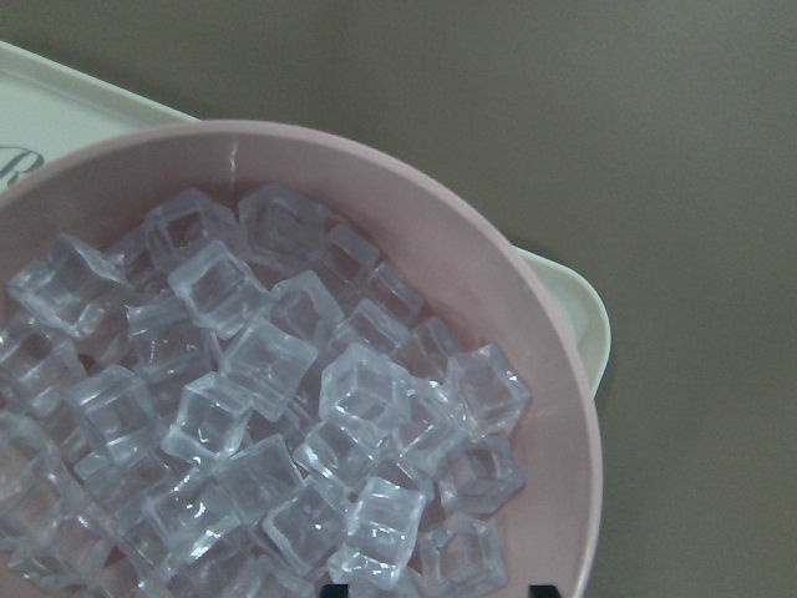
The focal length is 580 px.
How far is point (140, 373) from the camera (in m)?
0.189
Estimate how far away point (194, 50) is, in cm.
24.3
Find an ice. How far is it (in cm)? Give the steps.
Location: (217, 285)
Edges: (193, 257), (244, 323)
Span in the image = √((244 - 193)² + (323 - 257)²) = 83 px
Real span ≈ 2.7 cm
Distance = focal length × real span / span in the image = 580 × 2.7 / 83 = 18.9 cm
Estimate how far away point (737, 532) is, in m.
0.280
